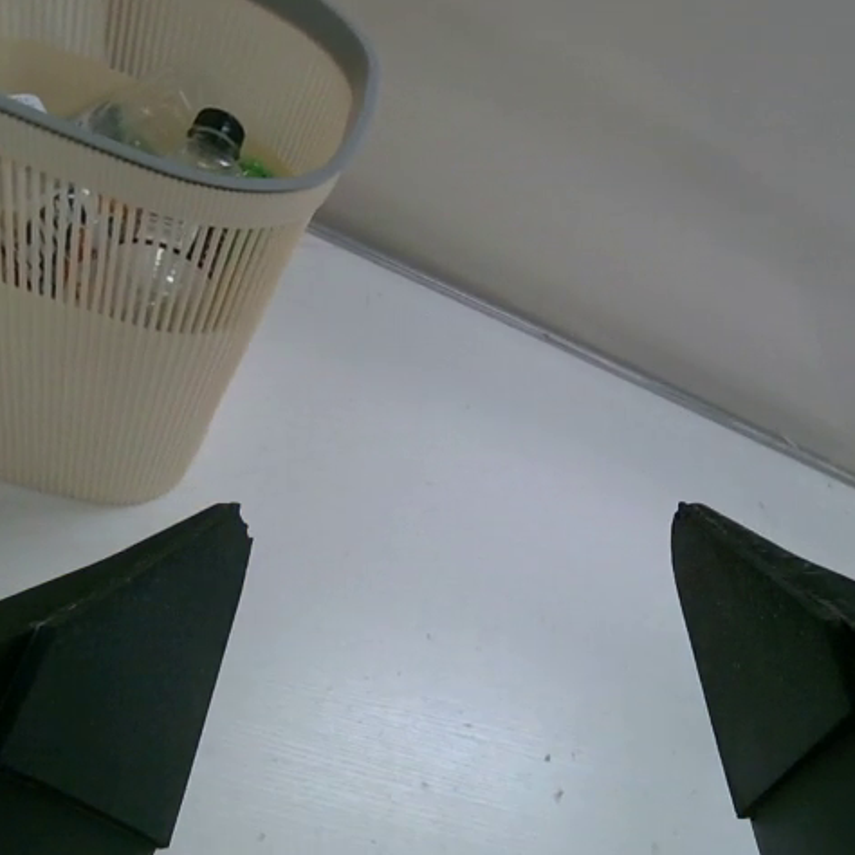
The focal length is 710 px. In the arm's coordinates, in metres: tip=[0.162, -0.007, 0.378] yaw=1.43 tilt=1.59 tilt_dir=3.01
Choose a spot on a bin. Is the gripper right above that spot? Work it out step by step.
Bin: at (53, 383)
Where the gripper would land: (180, 844)
Gap right in the picture ≈ -0.137 m
Gap up in the picture ≈ 0.186 m
Picture right, in the arm's axes = (cos(yaw), sin(yaw)) = (cos(1.43), sin(1.43)) = (0.140, 0.990)
Picture up, in the arm's axes = (-sin(yaw), cos(yaw)) = (-0.990, 0.140)
Move = gap right × picture right + gap up × picture up = -0.137 × (0.140, 0.990) + 0.186 × (-0.990, 0.140) = (-0.203, -0.110) m
Target = tip + move = (0.162, -0.007) + (-0.203, -0.110) = (-0.041, -0.117) m
Length of the move = √((-0.203)² + (-0.110)²) = 0.231 m
Lined up (within 0.02 m)? 0.231 ≥ 0.02, so no
